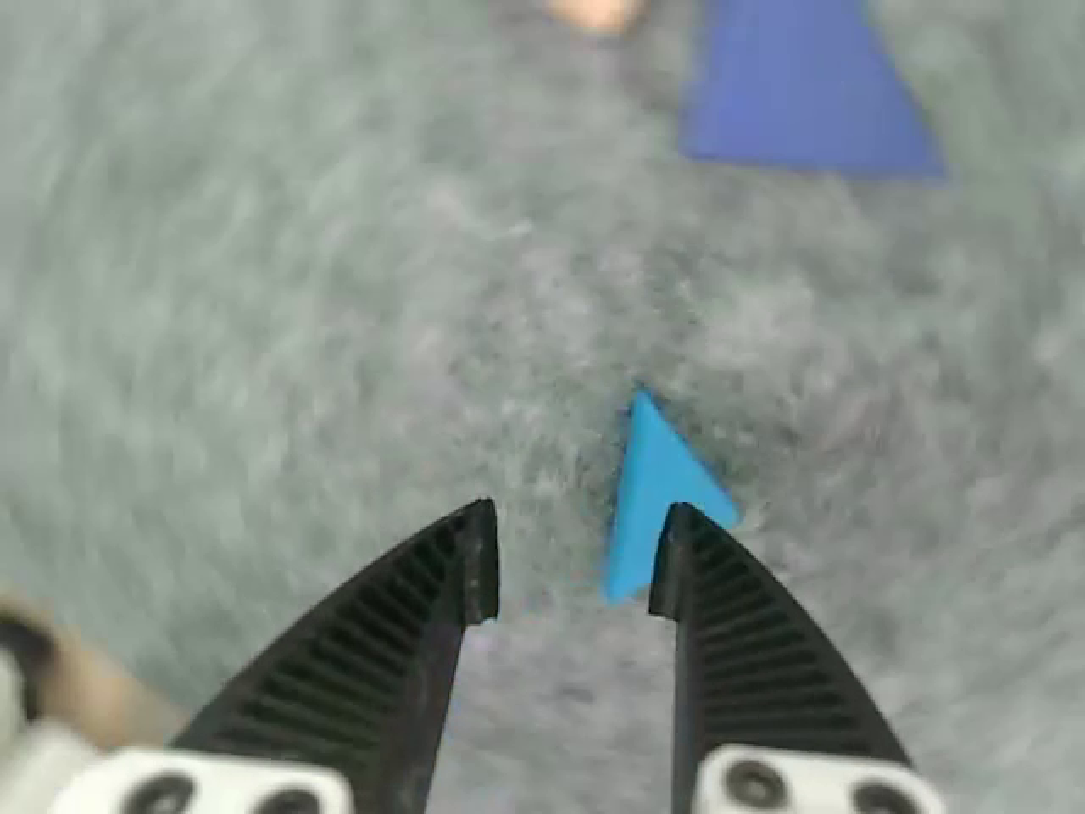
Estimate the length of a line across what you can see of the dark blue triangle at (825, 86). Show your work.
True size ≈ 3.7 cm
Opposite edges: (695, 82), (906, 89)
Size in pixels = √((906 − 695)² + (89 − 82)²) = 211 px
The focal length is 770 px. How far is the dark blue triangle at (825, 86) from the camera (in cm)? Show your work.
Distance from the camera = focal length × true size ÷ size in pixels = 770 × 3.7 ÷ 211 = 13.5 cm
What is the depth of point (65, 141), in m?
0.131
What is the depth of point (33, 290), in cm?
14.0
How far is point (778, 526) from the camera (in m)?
0.168
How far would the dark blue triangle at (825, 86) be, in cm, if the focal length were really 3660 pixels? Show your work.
Distance from the camera = focal length × true size ÷ size in pixels = 3660 × 3.7 ÷ 211 = 64.2 cm
